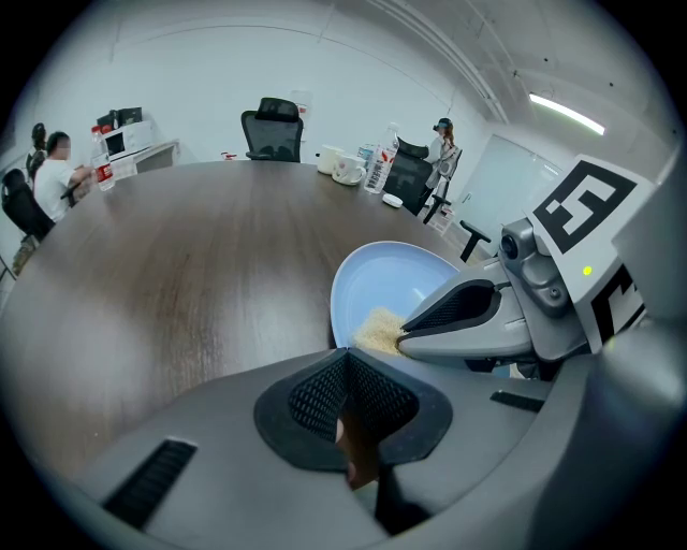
distance from the plate at 397,280 to the spot at 259,145? Use m. Tell me briefly.
=> Approximately 1.5 m.
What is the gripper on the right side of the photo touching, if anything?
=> A tan, sponge-like item
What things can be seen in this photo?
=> Table, blue plate, sponge-like item, mugs, bottles, chairs, people, grippers
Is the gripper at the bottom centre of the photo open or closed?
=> Its tips are together, so it looks closed
Do you think the spot at 364,312 or the spot at 406,150 is closer to the camera? Tell me briefly.
=> The spot at 364,312, by the look of it.
Which one's nearer, the spot at 252,289 or the plate at 397,280? Answer in a sentence.
=> It looks like the spot at 252,289 is nearer.
